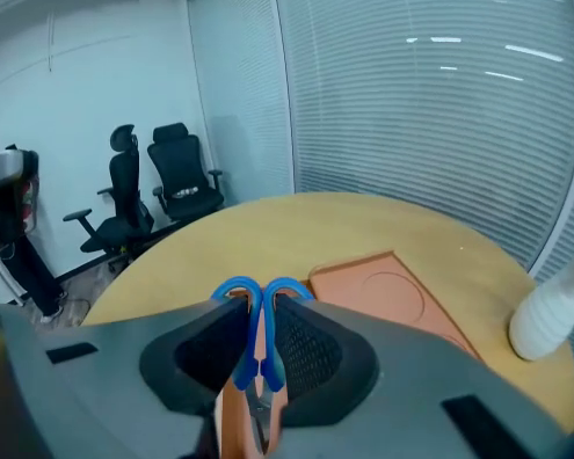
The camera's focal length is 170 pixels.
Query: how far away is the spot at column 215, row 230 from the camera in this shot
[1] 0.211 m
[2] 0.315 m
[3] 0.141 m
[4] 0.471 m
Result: [4]
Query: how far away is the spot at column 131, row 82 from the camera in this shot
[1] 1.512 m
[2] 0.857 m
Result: [2]
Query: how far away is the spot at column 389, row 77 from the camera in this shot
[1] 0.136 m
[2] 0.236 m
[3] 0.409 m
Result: [3]
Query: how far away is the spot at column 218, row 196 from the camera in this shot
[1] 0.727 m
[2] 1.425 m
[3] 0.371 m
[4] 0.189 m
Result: [2]
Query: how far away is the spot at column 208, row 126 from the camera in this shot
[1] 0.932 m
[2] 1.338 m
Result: [2]
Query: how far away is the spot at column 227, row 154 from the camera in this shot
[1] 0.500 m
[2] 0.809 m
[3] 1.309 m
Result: [3]
